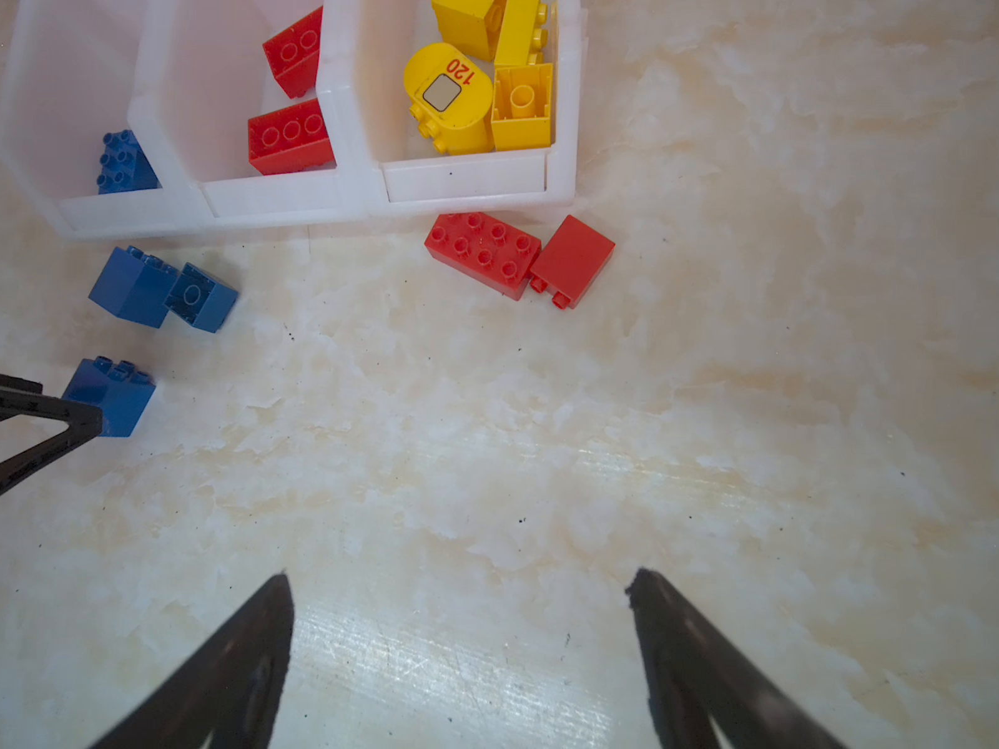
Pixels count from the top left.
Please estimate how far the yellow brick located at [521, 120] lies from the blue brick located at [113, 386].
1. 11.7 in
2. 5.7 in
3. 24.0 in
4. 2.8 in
1
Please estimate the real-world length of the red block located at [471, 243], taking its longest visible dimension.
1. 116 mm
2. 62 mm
2
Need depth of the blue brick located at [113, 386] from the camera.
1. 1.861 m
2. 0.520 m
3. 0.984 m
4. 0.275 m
4
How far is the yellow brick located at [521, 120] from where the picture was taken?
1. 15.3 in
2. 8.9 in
2
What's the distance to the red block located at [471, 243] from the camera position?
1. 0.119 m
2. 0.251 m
2
